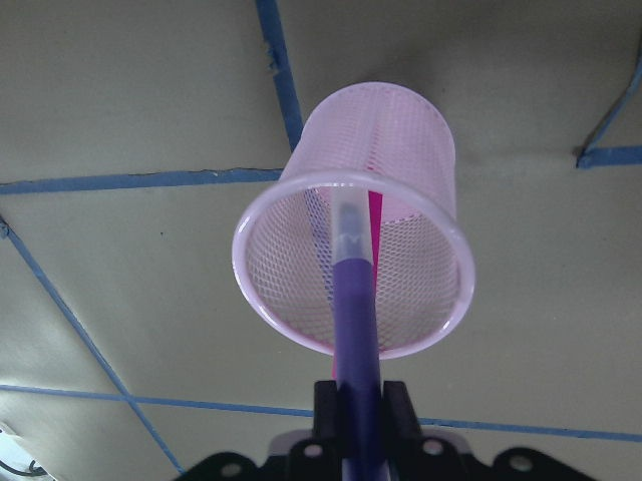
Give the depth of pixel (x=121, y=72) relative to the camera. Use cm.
24.8 cm or so.
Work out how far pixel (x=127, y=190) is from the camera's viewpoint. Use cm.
The camera is 29.8 cm from pixel (x=127, y=190).
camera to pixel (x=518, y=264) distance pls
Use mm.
Around 272 mm.
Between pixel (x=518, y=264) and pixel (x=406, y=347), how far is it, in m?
I'd say 0.119 m.
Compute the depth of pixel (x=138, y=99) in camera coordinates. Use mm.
I'd say 255 mm.
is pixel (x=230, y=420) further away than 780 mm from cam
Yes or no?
no
